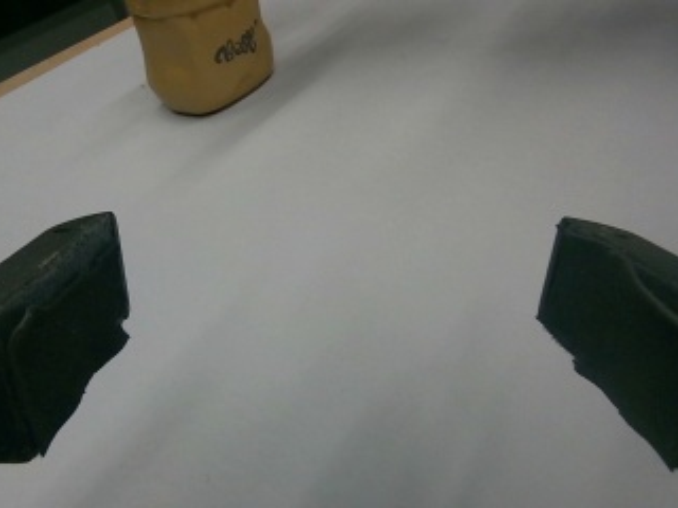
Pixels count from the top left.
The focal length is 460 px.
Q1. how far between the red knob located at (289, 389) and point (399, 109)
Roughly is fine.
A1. No red knob in view

Q2. Find a tan cup and give the pixel.
A2. (202, 53)

